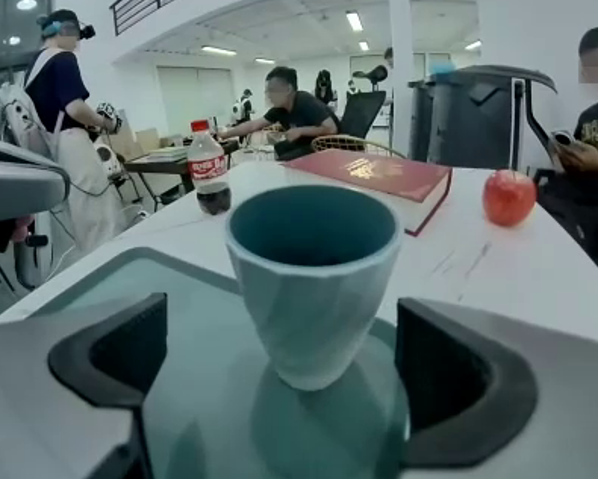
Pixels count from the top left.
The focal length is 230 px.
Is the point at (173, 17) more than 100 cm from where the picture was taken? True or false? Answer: True.
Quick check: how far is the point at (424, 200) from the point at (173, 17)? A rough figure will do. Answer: Approx. 445 cm.
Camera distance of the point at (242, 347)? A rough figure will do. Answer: Approx. 18 cm.
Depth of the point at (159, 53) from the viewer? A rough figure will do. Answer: Approx. 386 cm.
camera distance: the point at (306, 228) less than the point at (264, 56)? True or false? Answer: True.
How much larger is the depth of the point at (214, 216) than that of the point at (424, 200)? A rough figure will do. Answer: Approx. 9 cm.
